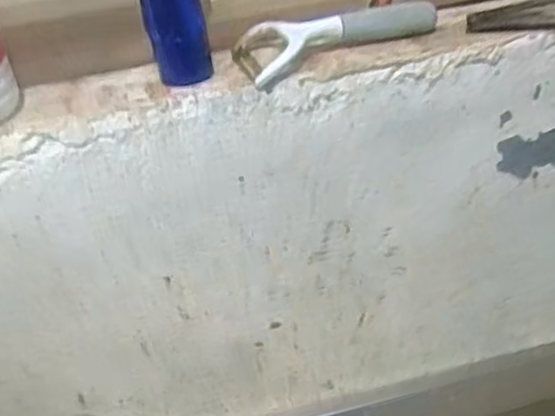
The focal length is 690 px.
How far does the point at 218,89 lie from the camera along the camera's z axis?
461mm

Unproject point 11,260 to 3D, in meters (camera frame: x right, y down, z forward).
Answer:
(-0.185, 0.037, 0.486)

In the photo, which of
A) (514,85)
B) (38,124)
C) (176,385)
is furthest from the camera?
(176,385)

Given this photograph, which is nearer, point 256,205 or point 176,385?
point 256,205

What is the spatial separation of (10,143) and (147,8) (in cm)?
12.0

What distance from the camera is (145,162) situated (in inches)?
18.55

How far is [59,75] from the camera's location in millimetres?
502

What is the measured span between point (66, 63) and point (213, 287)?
19.3 centimetres

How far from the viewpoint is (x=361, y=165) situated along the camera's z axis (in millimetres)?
512

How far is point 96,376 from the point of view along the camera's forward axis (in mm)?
567

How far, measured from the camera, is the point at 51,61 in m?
0.50

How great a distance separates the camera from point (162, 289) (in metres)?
0.53

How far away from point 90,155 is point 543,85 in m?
0.33

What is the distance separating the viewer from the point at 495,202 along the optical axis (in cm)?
55.3

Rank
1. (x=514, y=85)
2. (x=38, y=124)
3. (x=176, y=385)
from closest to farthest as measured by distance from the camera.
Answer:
(x=38, y=124) → (x=514, y=85) → (x=176, y=385)

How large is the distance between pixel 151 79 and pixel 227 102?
0.199 feet

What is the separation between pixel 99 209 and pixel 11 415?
214 millimetres

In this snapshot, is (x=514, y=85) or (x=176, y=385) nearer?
(x=514, y=85)

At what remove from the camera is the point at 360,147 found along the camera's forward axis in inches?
19.82

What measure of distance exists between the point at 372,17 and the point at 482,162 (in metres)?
0.14

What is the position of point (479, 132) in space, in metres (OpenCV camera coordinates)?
(0.151, -0.056, 0.517)

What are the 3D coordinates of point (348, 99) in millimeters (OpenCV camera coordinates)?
(49, -73, 479)
